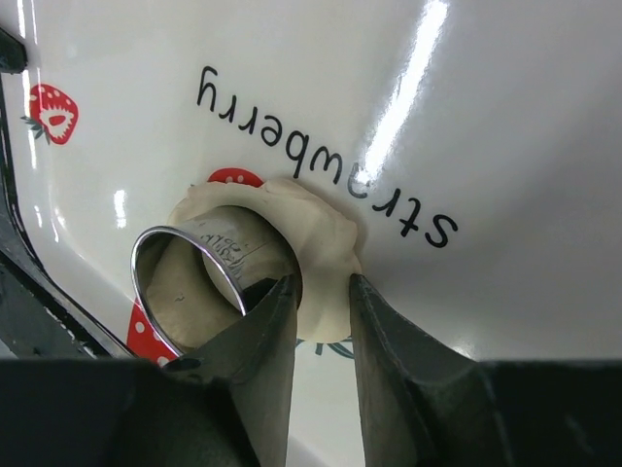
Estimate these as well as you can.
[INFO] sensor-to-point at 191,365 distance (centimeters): 7
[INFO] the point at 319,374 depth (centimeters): 18
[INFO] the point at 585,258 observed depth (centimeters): 11
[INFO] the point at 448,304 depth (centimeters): 13
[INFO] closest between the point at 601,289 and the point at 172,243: point at 601,289
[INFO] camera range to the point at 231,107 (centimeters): 15
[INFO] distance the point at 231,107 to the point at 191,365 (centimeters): 11
